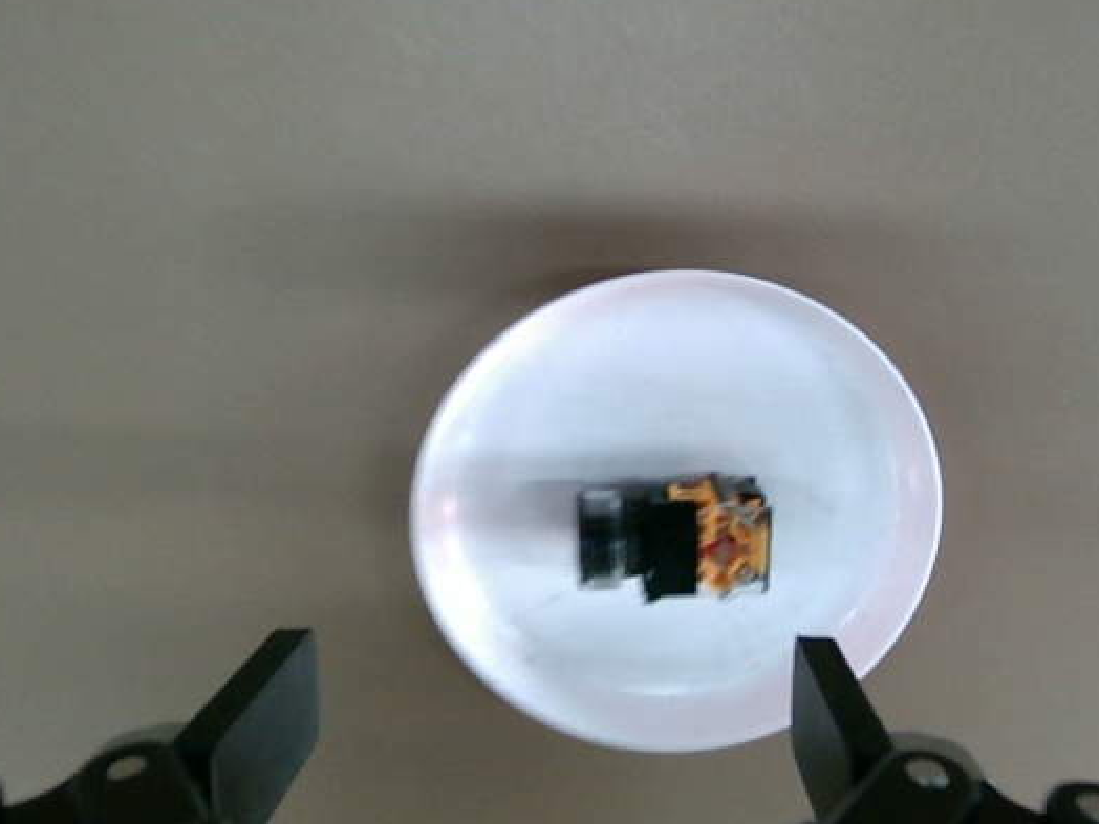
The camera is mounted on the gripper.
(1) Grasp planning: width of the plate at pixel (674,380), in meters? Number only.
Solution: 0.18
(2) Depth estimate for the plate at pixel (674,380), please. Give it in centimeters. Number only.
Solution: 29
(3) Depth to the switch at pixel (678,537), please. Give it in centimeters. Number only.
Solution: 27
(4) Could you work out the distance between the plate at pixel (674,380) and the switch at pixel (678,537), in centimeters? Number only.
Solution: 5
